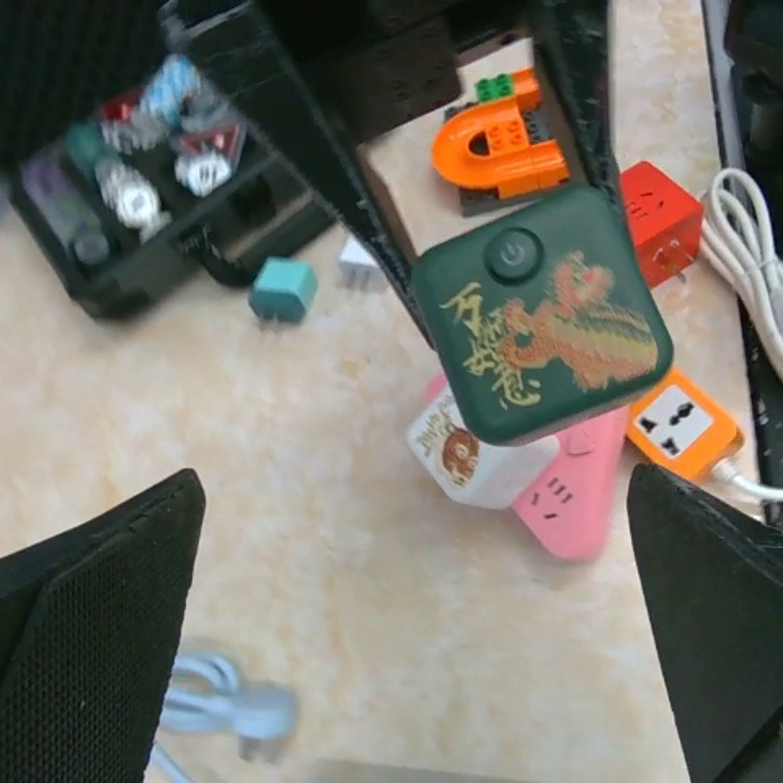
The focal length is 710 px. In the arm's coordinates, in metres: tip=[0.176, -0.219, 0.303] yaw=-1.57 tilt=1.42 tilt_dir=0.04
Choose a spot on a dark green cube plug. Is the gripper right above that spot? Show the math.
Dark green cube plug: pixel (535, 297)
Spot straight below the gripper: (550, 689)
Error right in the image ≈ 0.027 m (measured in the arm's xy plane; from this camera angle, the point appears left of the landing spot)
Error up in the image ≈ 0.054 m
Image right, in the arm's axes = (cos(yaw), sin(yaw)) = (cos(-1.57), sin(-1.57)) = (0.001, -1.000)
Image up, in the arm's axes = (-sin(yaw), cos(yaw)) = (1.000, 0.001)
Move = error right * image right + error up * image up = 0.027 * (0.001, -1.000) + 0.054 * (1.000, 0.001) = (0.054, -0.027) m
Target = tip + move = (0.176, -0.219) + (0.054, -0.027) = (0.230, -0.246) m
Length of the move = sqrt(0.054^2 + (-0.027)^2) = 0.060 m
Lined up (within 0.02 m)? 0.060 >= 0.02, so no
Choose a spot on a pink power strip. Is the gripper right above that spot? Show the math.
Pink power strip: pixel (563, 506)
Spot straight below the gripper: (550, 689)
Error right in the image ≈ 0.019 m
Error up in the image ≈ 0.092 m
Image right, in the arm's axes = (cos(yaw), sin(yaw)) = (cos(-1.57), sin(-1.57)) = (0.001, -1.000)
Image up, in the arm's axes = (-sin(yaw), cos(yaw)) = (1.000, 0.001)
Move = error right * image right + error up * image up = 0.019 * (0.001, -1.000) + 0.092 * (1.000, 0.001) = (0.092, -0.019) m
Target = tip + move = (0.176, -0.219) + (0.092, -0.019) = (0.268, -0.238) m
Length of the move = sqrt(0.092^2 + (-0.019)^2) = 0.094 m
Lined up (within 0.02 m)? 0.094 >= 0.02, so no
